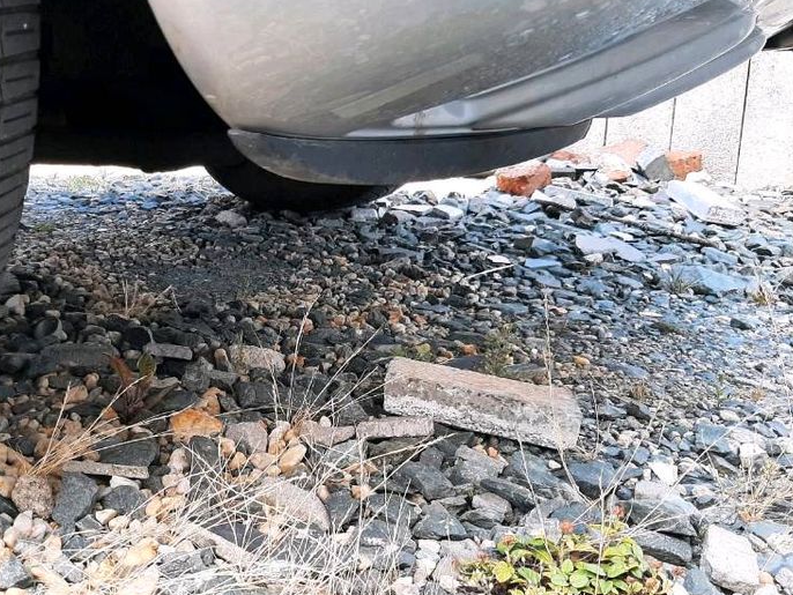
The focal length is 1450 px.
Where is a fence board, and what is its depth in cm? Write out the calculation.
Position in the image: (643, 126)
Edges: (606, 133), (671, 120)
Apparent span = sqrt((671 - 606)**2 + (133 - 120)**2) = 66 px
True span ~ 13.8 cm
Depth = focal length * true span / apparent span = 1450 * 13.8 / 66 = 303.2 cm
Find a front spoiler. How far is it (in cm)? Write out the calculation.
Position in the image: (399, 153)
Edges: (250, 160), (586, 132)
Apparent span = sqrt((586 - 250)**2 + (160 - 132)**2) = 337 px
True span ~ 26.5 cm
Depth = focal length * true span / apparent span = 1450 * 26.5 / 337 = 114.0 cm
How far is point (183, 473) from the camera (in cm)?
119.3
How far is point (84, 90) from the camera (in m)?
1.49
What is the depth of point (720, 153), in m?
2.90
